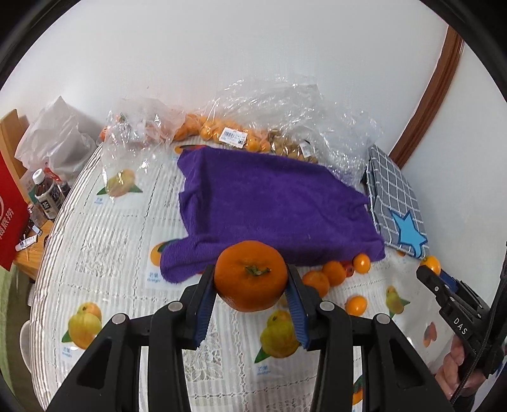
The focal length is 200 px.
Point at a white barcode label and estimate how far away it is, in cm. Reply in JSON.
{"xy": [234, 138], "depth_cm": 41.0}
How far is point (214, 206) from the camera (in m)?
0.302
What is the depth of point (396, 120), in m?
0.495
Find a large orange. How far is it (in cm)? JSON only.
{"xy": [250, 271], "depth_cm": 9.7}
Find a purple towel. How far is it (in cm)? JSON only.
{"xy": [289, 205], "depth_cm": 34.6}
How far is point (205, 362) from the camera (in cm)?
16.8
